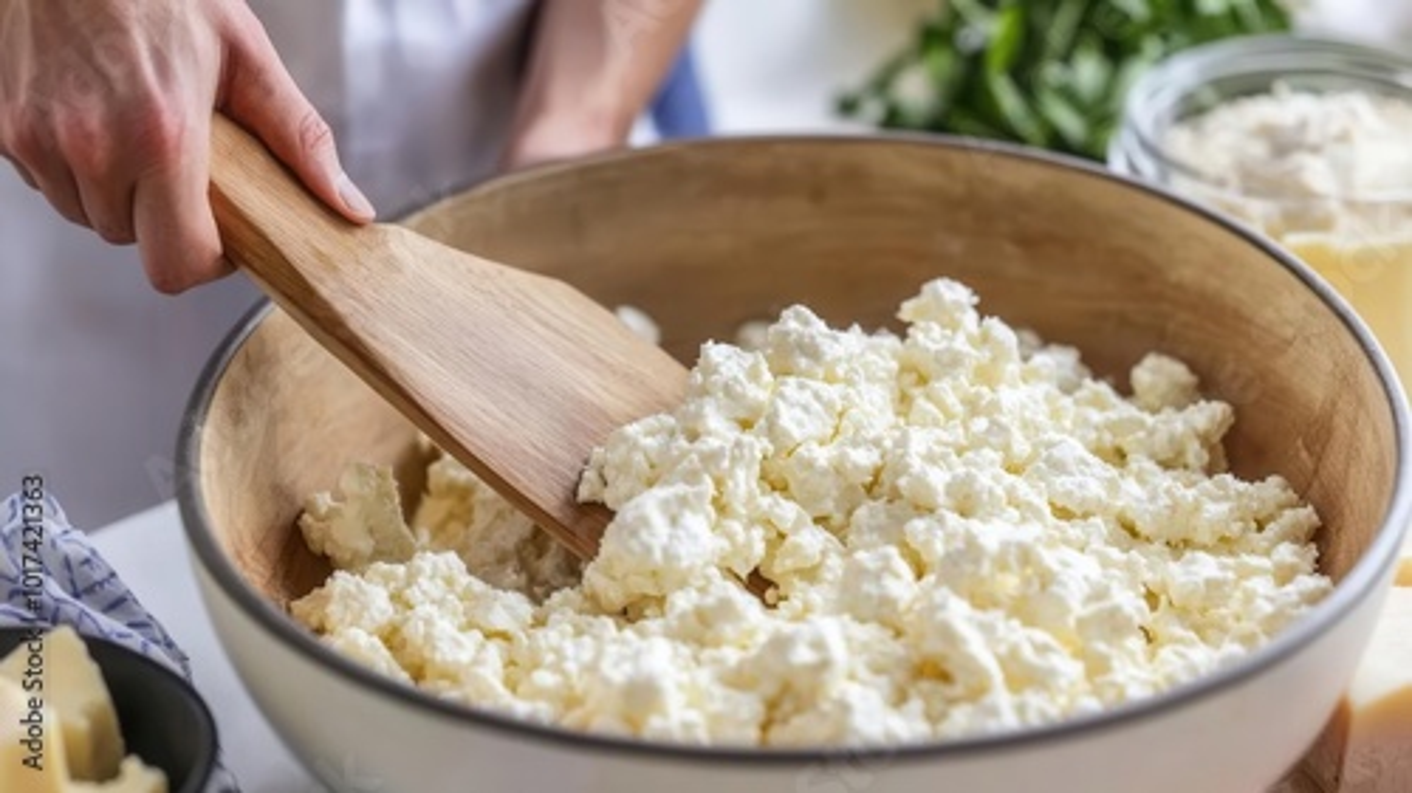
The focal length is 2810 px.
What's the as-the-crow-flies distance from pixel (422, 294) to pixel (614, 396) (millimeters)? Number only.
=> 75
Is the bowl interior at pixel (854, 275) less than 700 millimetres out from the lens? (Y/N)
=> N
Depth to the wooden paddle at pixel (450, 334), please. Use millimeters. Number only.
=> 947
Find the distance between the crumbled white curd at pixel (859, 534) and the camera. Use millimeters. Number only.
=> 895
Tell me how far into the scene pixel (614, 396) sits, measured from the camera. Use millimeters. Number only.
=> 967
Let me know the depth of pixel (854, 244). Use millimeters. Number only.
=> 1087
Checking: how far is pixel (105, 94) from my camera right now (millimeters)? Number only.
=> 891
